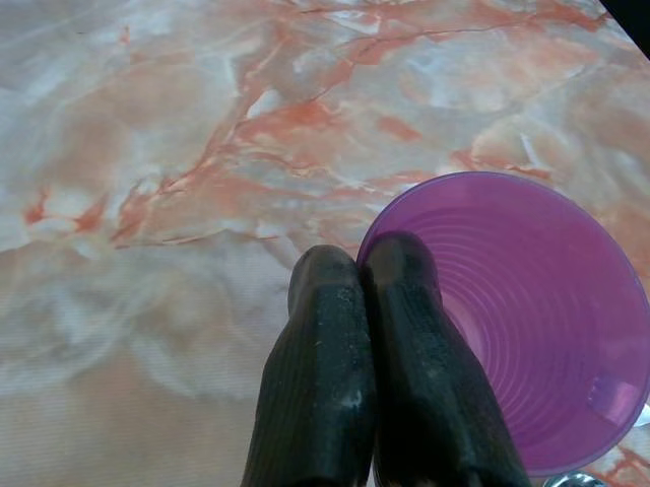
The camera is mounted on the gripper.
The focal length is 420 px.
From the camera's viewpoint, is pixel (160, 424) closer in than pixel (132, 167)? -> yes
